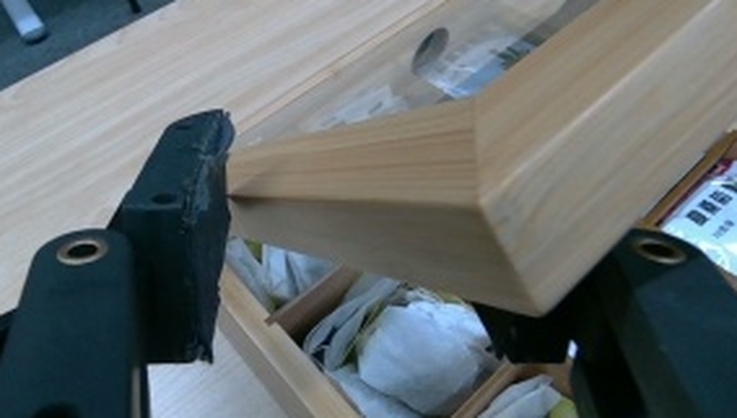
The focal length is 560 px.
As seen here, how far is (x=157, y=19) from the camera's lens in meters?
0.444

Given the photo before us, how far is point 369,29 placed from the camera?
0.430 m

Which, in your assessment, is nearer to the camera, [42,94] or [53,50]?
[42,94]

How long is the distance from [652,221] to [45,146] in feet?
1.179

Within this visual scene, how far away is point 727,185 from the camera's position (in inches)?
10.20

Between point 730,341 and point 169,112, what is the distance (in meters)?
0.369

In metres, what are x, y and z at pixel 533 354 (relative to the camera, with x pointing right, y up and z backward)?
(0.025, -0.022, -0.092)

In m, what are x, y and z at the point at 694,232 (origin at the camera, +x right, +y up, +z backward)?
(0.129, -0.009, -0.244)

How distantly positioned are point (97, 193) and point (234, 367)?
0.493 feet

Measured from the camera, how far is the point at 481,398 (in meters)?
0.204

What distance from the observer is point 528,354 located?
0.301 ft

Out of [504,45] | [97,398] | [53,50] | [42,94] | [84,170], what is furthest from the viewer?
[53,50]

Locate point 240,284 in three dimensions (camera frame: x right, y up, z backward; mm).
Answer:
(-51, -30, -220)

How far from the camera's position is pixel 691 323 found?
0.226 ft

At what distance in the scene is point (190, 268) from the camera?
8.0 cm

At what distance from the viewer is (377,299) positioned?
224 mm

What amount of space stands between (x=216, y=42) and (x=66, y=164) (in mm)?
150

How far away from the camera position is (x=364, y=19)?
43.9 cm

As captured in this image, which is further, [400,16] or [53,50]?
[53,50]

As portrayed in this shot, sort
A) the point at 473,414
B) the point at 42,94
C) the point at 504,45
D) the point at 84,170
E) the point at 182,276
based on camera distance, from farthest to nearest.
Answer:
1. the point at 42,94
2. the point at 84,170
3. the point at 504,45
4. the point at 473,414
5. the point at 182,276

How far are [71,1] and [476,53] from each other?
1646mm

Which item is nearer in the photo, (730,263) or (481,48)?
(730,263)
